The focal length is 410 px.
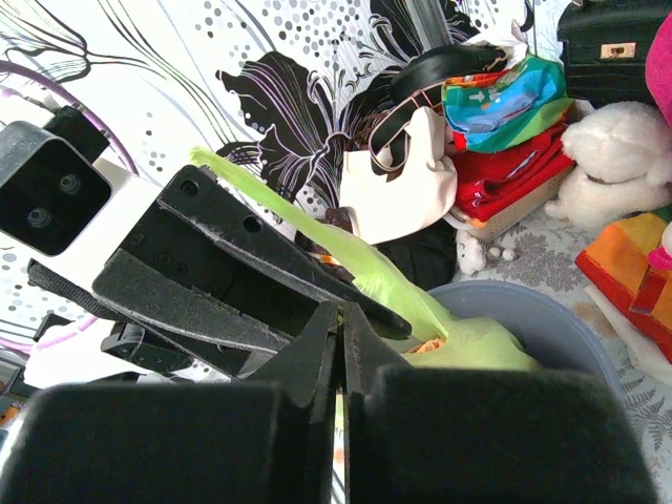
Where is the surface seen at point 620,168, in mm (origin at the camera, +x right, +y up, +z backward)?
(383, 121, -547)

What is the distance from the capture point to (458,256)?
0.759 meters

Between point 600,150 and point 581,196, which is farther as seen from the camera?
point 581,196

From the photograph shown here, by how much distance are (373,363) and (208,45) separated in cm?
72.7

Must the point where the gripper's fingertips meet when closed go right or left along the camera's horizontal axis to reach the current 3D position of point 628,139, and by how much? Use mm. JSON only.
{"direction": "right", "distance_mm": 377}

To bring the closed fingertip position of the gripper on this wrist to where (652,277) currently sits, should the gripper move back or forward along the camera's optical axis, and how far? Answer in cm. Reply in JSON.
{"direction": "forward", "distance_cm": 38.9}

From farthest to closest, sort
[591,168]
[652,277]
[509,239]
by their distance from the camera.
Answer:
[509,239], [591,168], [652,277]

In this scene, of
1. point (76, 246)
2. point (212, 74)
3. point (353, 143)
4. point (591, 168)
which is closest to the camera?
point (76, 246)

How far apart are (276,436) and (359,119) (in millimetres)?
906

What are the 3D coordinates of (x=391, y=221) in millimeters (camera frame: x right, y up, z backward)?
(104, 72, -798)

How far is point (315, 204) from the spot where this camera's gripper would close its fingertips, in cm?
79.8

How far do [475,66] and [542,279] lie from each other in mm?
388

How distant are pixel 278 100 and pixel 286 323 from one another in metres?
0.679

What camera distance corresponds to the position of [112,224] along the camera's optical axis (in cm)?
17.1

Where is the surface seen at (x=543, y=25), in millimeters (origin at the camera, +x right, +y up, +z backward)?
(335, 378, -657)

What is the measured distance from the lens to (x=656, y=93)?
1.322 ft

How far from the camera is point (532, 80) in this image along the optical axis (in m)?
0.687

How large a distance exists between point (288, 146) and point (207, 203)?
0.691 meters

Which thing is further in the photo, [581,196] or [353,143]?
[353,143]

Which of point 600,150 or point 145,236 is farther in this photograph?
point 600,150

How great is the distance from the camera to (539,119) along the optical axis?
67.7cm

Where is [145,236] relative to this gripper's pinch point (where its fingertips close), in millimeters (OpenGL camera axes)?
(-81, 27, -21)

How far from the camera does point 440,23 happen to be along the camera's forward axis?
82.2 cm

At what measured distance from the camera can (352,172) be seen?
869 millimetres

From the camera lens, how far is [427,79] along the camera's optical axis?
73.3 cm

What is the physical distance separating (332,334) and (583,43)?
0.611 meters

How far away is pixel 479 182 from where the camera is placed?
66.2 cm
